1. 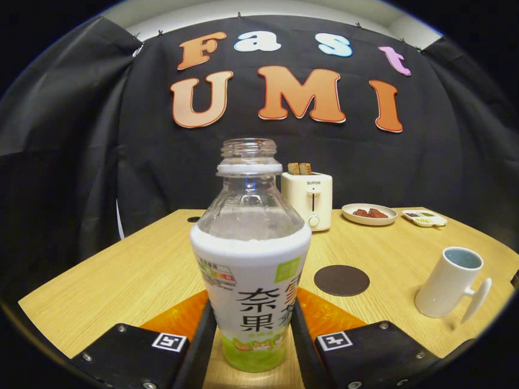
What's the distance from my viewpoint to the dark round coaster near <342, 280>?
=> 251 mm.
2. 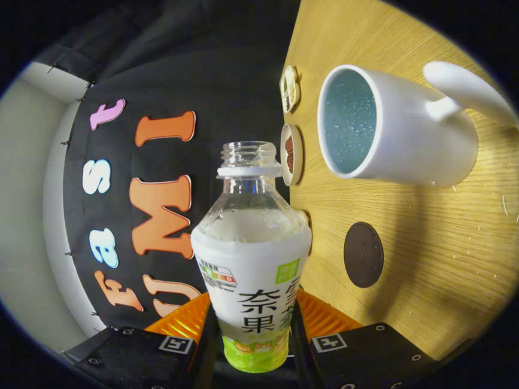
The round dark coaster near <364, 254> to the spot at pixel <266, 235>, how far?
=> 212 mm.
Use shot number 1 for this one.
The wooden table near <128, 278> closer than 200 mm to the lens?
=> No.
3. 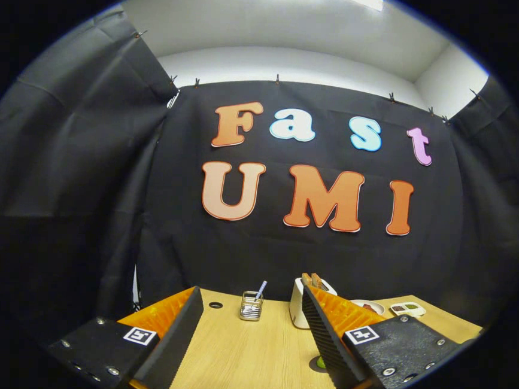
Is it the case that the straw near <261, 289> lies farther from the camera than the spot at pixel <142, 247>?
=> No.
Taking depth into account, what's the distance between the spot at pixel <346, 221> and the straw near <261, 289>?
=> 474 mm.
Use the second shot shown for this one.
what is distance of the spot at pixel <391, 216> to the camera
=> 178 mm.
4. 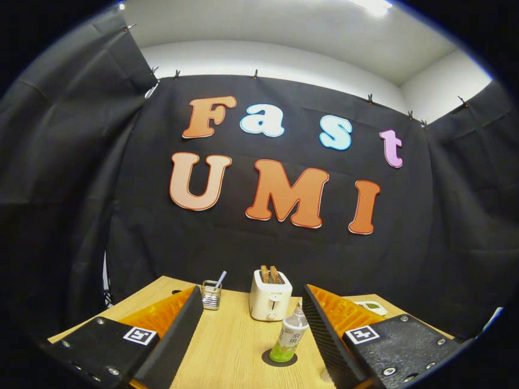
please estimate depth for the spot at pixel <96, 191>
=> 703 mm.
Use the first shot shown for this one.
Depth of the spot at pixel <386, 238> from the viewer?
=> 380 mm.
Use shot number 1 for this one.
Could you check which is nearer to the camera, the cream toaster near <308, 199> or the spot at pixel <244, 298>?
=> The spot at pixel <244, 298>.
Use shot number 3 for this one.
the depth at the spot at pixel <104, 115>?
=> 547 mm.
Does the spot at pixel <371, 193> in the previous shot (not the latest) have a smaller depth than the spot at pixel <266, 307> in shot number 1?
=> No.
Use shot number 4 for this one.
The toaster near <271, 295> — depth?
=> 520 mm.
